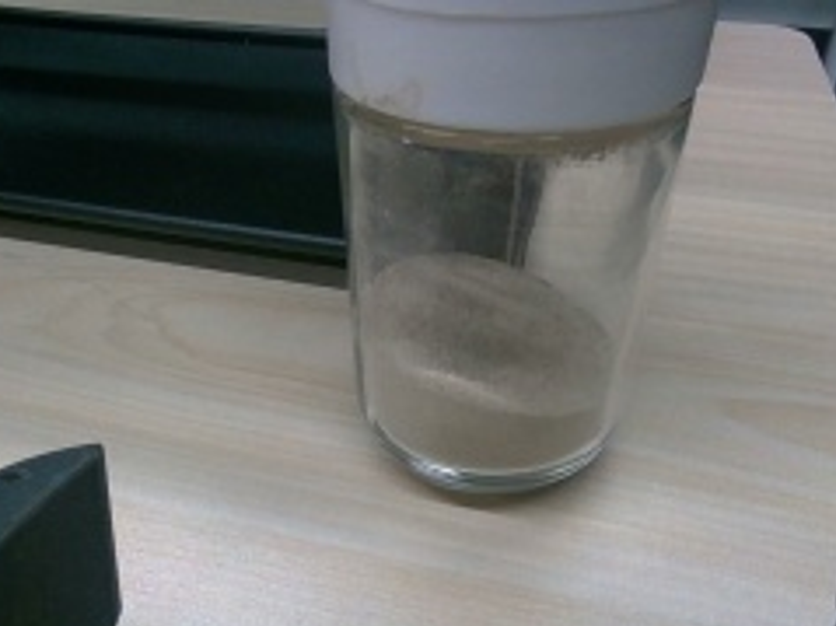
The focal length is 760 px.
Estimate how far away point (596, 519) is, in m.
0.19
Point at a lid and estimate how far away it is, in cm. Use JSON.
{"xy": [484, 64], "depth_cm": 12.4}
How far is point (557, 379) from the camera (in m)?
0.17
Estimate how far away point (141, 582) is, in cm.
17.2
